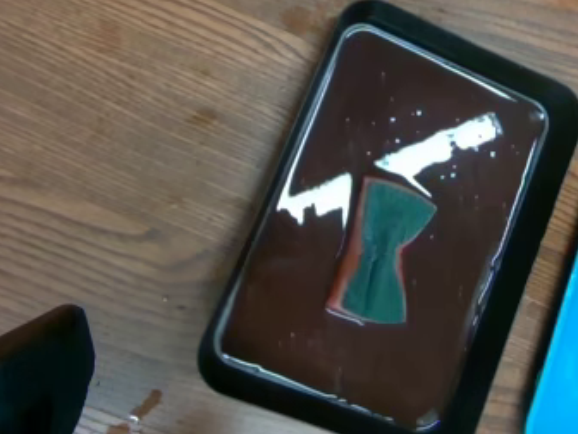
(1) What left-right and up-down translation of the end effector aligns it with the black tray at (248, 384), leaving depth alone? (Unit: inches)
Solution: Left 3.0 inches, then down 9.4 inches.
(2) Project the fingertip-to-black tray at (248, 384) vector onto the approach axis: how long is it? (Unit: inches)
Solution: 7.5 inches.
